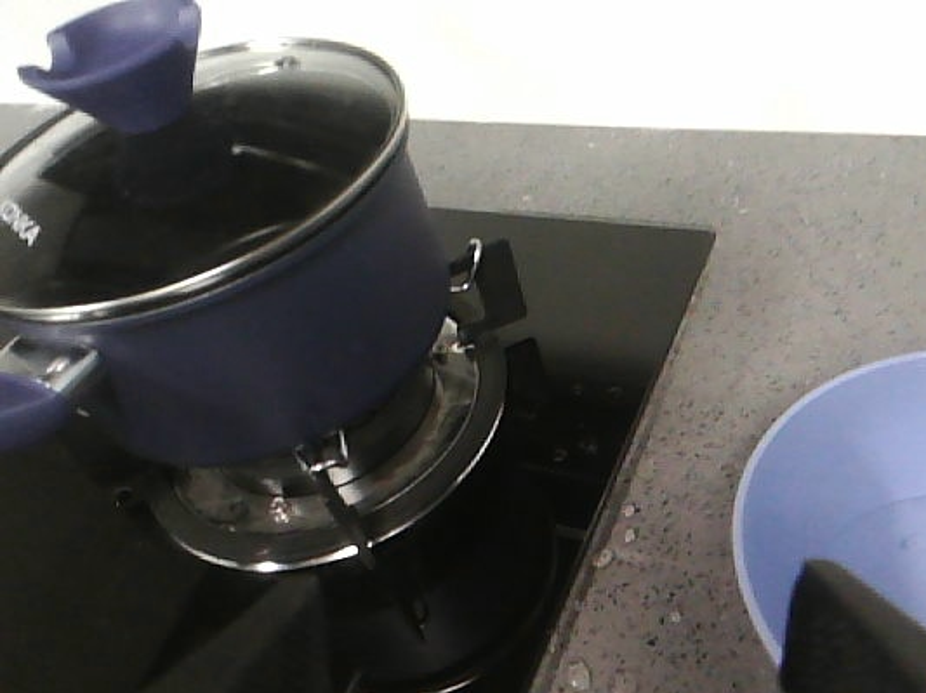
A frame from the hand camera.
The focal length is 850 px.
fingertips → the pot near (x=226, y=264) = 7 inches
lateral and vertical end effector move to the blue knob = Left 6 inches, up 3 inches
fingers to the blue knob forward along the tool axis = 8 inches
